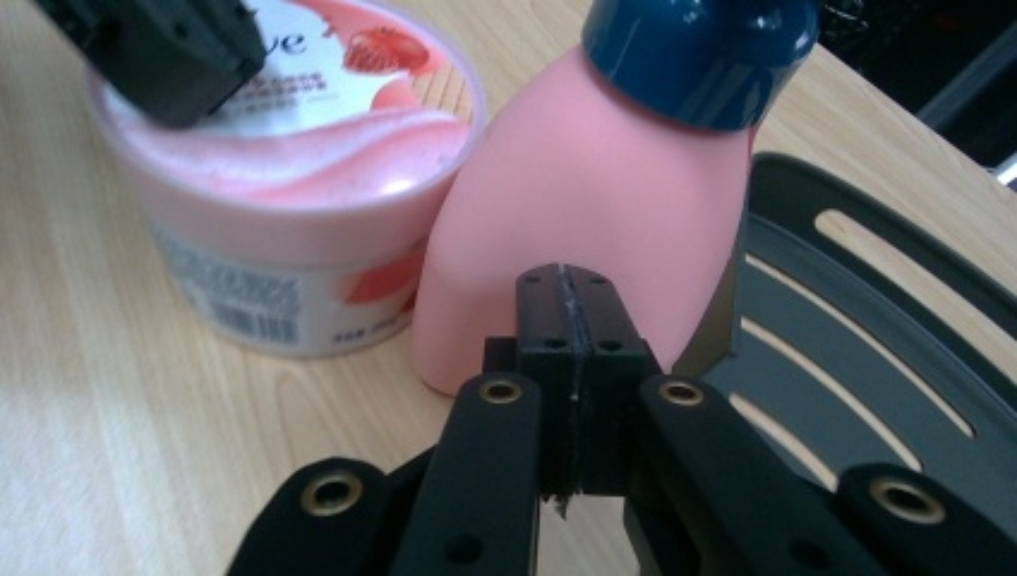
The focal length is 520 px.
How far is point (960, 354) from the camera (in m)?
0.236
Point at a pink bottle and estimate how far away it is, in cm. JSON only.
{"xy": [586, 205], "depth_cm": 9.6}
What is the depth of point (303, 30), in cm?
14.8
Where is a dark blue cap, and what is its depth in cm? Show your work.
Position in the image: (694, 46)
Endpoints: (593, 66), (797, 66)
Apparent size = 797 - 593 = 204 px
Actual size: about 3.2 cm
Distance from the camera = focal length * actual size / apparent size = 520 * 3.2 / 204 = 8.2 cm
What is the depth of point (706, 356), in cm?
17.3
